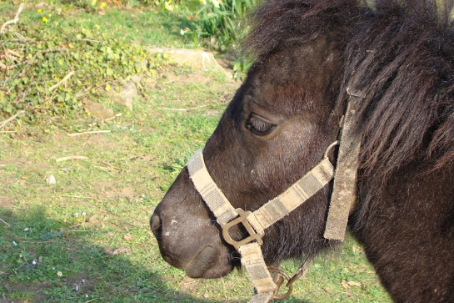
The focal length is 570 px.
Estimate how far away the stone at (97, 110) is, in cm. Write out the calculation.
Endpoints: (85, 105), (113, 115)
True size ≈ 32.2 cm
Size in pixels = √((113 − 85)² + (115 − 105)²) = 30 px
Depth = focal length × true size ÷ size in pixels = 570 × 32.2 ÷ 30 = 611.8 cm
